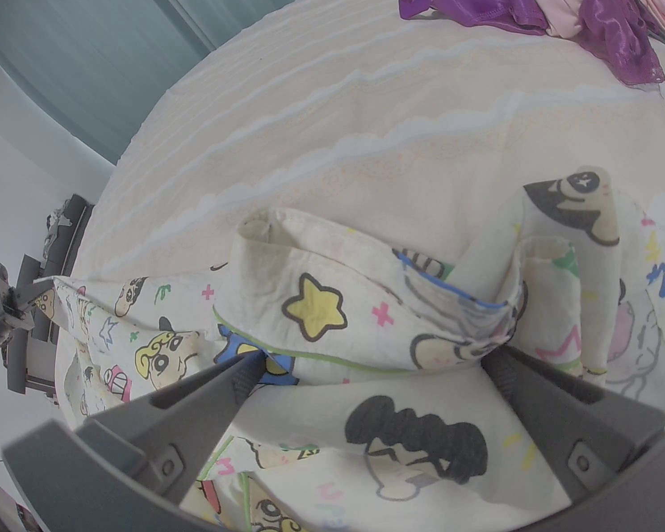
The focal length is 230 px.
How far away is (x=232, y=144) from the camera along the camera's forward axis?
18.2cm

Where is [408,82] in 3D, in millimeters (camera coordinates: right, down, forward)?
(45, -115, 114)

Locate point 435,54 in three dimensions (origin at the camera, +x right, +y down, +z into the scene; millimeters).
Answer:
(69, -150, 113)

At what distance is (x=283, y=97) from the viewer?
17.6 centimetres

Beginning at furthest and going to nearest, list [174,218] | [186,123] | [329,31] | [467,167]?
1. [186,123]
2. [329,31]
3. [174,218]
4. [467,167]

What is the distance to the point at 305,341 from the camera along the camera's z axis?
7.6cm

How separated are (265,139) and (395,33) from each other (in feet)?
0.52

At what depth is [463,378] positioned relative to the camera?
0.07m

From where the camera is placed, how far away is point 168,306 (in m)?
0.13

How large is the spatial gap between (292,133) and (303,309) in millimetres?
125

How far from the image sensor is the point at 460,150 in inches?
3.36

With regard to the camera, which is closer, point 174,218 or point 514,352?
point 514,352

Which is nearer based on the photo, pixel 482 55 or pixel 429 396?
pixel 429 396

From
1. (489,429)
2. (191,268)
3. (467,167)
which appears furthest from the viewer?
(191,268)

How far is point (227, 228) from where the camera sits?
14.1cm

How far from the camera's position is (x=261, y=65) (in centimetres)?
25.6

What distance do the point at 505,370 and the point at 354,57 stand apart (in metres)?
0.24

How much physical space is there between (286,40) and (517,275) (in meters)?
0.44

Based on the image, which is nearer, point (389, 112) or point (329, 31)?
point (389, 112)

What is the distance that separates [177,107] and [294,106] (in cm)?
52.1

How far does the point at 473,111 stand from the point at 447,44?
9.1cm

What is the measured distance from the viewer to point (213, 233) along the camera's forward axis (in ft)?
0.48

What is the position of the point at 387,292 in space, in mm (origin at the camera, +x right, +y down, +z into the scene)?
(16, 8, 66)
